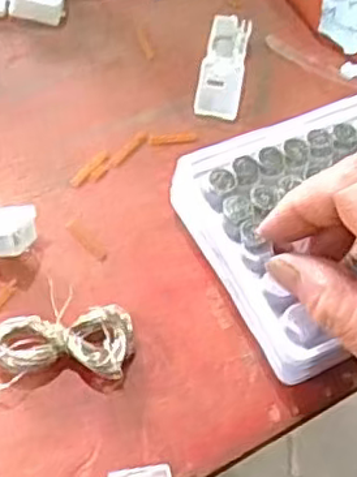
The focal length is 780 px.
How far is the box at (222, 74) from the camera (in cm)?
36.9
